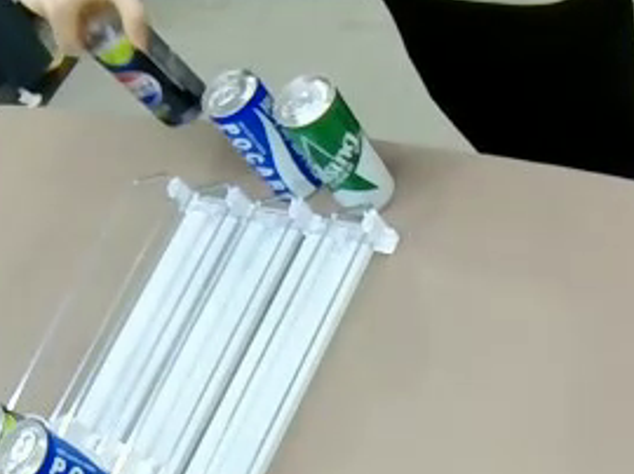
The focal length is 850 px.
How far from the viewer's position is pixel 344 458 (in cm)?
62.3

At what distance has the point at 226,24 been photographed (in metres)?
2.54

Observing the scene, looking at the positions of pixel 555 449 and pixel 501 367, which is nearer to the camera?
pixel 555 449

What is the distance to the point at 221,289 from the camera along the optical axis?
758mm

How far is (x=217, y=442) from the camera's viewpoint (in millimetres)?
673

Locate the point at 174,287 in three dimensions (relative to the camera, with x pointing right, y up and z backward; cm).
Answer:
(-13.1, -4.6, -78.6)

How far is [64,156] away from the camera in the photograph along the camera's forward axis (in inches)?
39.05

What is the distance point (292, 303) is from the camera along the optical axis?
0.71 metres

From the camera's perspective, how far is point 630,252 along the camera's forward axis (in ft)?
2.01

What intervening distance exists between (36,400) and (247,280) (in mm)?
251

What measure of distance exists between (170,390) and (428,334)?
0.23 m

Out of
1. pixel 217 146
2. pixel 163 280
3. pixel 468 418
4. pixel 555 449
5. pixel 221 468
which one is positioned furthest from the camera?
pixel 217 146

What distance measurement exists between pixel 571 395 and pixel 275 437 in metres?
0.23

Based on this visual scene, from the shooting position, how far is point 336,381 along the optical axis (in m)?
0.66

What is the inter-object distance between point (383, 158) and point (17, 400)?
16.91 inches

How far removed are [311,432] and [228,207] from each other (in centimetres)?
24.9

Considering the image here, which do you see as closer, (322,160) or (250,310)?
(322,160)

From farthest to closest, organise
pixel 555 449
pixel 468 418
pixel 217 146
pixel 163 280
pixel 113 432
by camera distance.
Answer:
1. pixel 217 146
2. pixel 163 280
3. pixel 113 432
4. pixel 468 418
5. pixel 555 449

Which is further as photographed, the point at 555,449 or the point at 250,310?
the point at 250,310

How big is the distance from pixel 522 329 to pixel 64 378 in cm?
43.9

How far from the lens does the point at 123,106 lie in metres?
2.53

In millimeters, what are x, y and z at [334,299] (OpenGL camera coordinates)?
(14, -50, -694)

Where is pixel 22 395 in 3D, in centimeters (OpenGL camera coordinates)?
(-29.4, -15.4, -81.1)
